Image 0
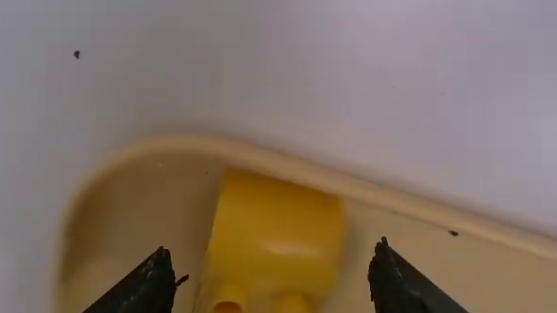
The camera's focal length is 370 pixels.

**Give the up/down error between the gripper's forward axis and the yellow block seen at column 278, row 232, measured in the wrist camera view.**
Up by 17 mm.

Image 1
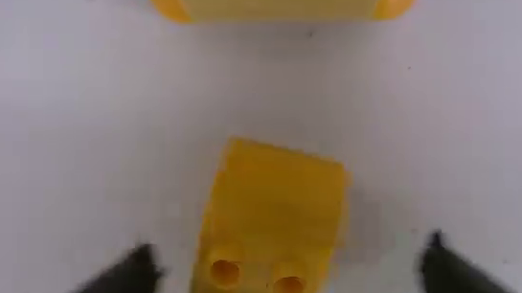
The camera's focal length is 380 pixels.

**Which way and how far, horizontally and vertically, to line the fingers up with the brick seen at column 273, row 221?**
Left by 2 mm; up by 15 mm.

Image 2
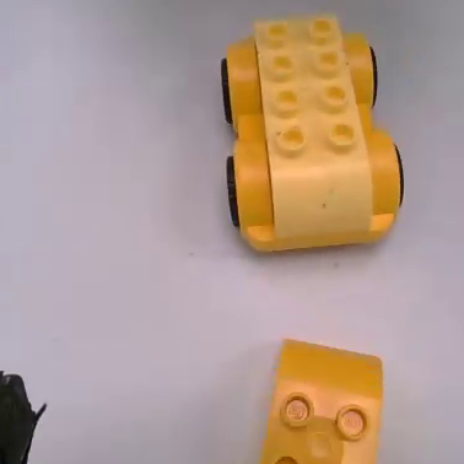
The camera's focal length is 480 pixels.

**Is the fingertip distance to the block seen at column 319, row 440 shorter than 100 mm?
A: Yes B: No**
A

